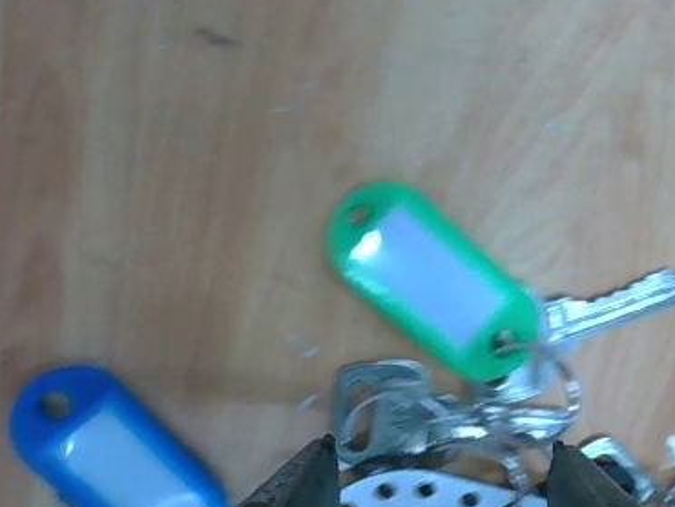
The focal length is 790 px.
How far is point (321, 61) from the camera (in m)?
0.139
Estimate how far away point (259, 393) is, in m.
0.159
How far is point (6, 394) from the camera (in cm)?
14.7
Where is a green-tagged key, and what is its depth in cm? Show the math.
Location: (405, 258)
Edges: (344, 201), (522, 364)
Size in the image = √((522 - 344)² + (364 - 201)²) = 241 px
True size ≈ 4.9 cm
Distance = focal length · true size / size in the image = 790 · 4.9 / 241 = 16.1 cm
